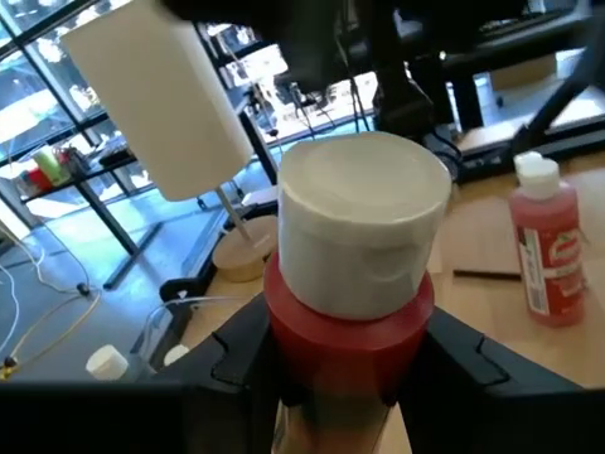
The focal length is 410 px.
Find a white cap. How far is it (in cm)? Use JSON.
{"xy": [538, 170], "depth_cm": 32.0}
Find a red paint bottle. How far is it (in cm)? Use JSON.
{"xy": [545, 209], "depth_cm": 32.2}
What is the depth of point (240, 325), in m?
0.079
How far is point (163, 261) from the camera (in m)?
2.796
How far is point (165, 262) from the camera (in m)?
2.761
